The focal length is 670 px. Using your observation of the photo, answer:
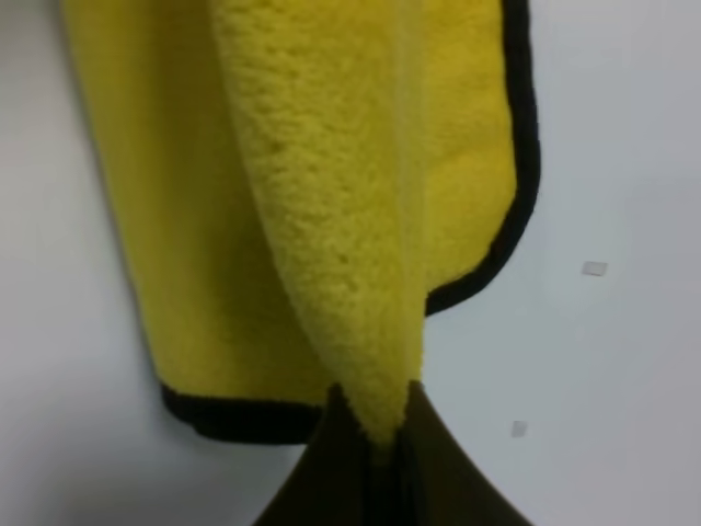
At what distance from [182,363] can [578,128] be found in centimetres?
15.3

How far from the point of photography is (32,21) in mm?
171

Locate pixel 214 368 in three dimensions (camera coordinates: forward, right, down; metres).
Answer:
(0.193, -0.040, 0.030)

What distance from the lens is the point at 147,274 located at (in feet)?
0.61

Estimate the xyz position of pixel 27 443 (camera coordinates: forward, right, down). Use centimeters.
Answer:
(20.4, -9.8, 5.4)

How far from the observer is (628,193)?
247mm

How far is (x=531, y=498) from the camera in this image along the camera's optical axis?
0.905 feet

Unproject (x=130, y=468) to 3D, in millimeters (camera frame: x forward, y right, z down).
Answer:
(216, -71, 66)

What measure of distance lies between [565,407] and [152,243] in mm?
174

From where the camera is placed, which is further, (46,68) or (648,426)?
(648,426)

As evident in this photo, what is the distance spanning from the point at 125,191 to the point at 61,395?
0.07 metres

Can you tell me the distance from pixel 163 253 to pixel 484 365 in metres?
0.13

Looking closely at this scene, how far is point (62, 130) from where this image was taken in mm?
180

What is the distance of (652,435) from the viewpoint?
0.29 meters

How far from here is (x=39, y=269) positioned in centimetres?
18.8

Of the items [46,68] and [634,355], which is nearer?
[46,68]

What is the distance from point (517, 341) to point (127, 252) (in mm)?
143

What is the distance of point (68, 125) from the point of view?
0.18 metres

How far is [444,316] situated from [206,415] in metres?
0.09

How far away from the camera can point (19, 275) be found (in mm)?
187
